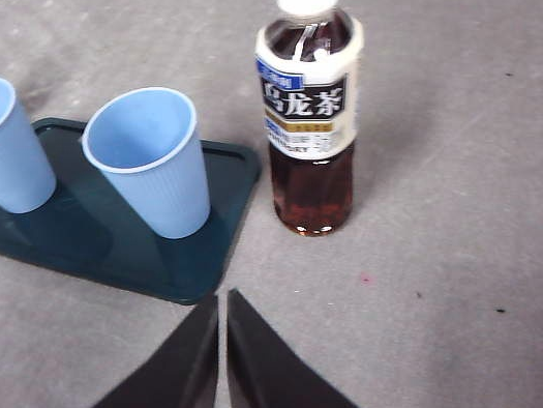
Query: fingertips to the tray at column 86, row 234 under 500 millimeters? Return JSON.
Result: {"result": true}
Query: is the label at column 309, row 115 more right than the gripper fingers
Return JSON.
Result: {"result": true}
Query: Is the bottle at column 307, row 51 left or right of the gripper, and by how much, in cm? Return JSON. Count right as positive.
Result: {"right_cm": 4.7}
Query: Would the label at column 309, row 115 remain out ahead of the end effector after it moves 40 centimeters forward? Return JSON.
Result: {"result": false}
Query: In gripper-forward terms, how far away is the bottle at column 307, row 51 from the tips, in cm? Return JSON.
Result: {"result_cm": 16.2}
